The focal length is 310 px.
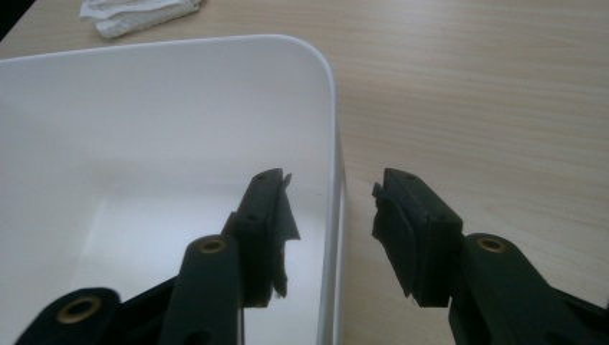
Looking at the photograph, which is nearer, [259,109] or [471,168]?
[259,109]

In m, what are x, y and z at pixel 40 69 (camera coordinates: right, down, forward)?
(-0.157, -0.061, 0.185)

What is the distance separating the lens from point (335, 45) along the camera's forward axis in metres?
0.329

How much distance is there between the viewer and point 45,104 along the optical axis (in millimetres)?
205

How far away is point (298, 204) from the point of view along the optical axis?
244 mm

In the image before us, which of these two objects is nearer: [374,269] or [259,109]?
[259,109]

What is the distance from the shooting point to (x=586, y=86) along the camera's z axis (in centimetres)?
25.4

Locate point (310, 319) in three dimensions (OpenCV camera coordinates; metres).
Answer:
(0.005, 0.107, 0.225)

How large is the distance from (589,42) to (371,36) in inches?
7.39

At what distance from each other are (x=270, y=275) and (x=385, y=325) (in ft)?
0.585

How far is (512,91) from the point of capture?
0.874 feet

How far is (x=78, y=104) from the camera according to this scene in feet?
0.676

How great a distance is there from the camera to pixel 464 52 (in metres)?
0.293

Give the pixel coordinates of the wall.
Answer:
(332, 180)

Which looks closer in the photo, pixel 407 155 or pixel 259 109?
pixel 259 109

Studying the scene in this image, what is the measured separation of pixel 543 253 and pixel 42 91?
350mm

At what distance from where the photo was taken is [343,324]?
8.79 inches

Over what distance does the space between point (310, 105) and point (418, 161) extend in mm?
124
